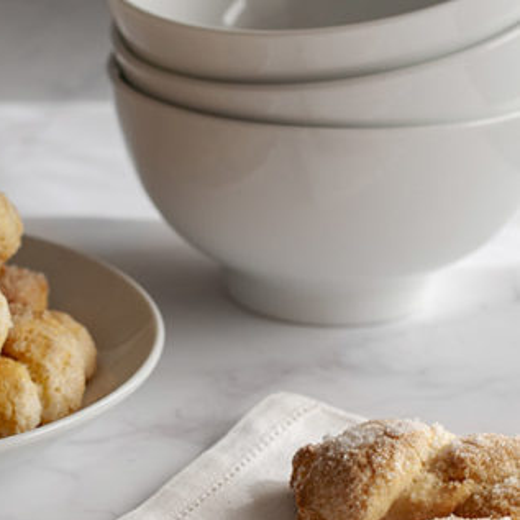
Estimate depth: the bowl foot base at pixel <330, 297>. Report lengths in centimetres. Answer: The depth is 67.3 cm.
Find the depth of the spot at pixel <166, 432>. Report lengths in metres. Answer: Its depth is about 0.606 m.
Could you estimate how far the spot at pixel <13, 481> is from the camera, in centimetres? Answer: 57.7 cm or so.
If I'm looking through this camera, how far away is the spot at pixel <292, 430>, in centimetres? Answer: Roughly 59.2 cm.
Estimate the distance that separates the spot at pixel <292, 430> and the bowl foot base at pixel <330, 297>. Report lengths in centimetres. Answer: Approximately 9.5 cm.
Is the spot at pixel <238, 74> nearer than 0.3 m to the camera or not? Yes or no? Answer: no
